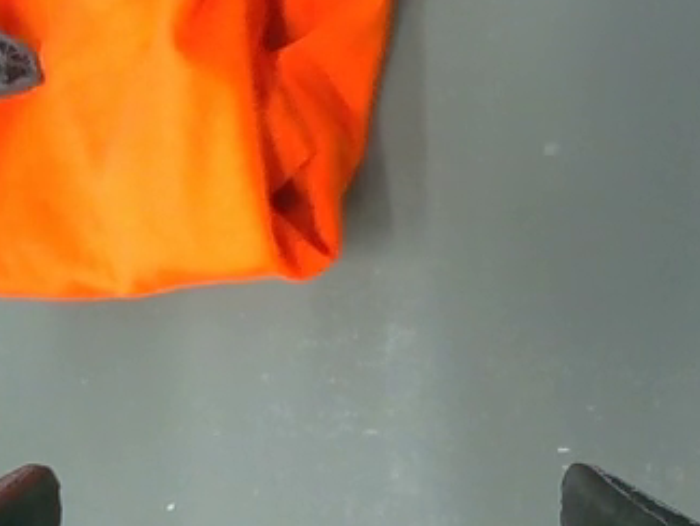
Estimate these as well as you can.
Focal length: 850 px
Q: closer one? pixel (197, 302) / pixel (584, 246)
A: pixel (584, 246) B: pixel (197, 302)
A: A
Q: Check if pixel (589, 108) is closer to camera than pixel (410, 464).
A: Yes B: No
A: A
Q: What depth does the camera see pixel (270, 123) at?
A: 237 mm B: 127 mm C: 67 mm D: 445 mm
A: A
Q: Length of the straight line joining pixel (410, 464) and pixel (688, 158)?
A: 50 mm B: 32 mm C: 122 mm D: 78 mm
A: C
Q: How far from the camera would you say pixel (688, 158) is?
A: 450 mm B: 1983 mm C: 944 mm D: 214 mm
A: D
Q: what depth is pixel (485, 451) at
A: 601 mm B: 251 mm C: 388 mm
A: B
